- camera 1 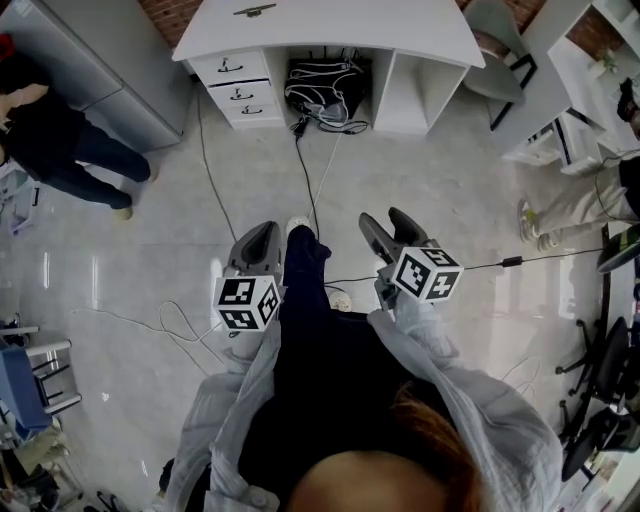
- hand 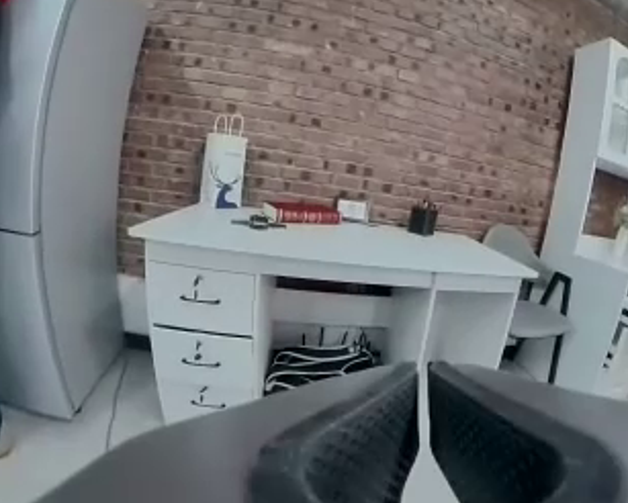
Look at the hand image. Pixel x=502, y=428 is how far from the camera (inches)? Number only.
2.5
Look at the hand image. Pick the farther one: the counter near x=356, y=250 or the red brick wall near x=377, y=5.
red brick wall
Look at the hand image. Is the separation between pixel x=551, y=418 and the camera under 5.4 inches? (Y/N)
Y
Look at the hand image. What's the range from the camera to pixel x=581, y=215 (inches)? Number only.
42.7
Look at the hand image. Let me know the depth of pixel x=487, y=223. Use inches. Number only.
54.6
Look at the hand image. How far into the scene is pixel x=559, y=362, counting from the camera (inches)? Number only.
46.3
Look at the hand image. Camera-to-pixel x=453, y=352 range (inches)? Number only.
50.4
